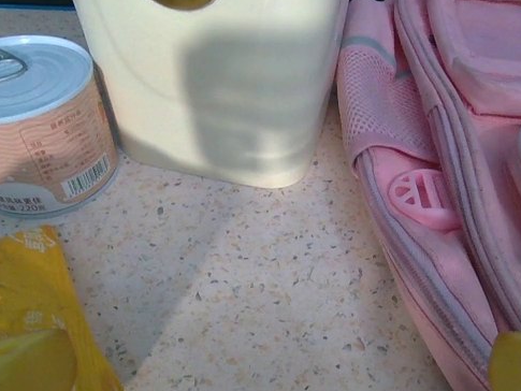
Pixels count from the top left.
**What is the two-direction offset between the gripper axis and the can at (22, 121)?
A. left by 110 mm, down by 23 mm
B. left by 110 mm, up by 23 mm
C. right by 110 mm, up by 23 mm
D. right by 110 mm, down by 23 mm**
B. left by 110 mm, up by 23 mm

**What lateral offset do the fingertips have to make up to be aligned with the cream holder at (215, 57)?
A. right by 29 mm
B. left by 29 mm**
B. left by 29 mm

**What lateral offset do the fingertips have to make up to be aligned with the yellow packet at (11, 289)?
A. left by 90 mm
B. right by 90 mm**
A. left by 90 mm

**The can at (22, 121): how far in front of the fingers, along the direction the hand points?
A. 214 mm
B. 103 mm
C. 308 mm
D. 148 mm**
B. 103 mm

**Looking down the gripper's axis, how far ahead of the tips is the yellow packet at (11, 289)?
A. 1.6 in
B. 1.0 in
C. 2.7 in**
A. 1.6 in

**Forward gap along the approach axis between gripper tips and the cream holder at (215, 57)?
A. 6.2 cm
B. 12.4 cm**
B. 12.4 cm

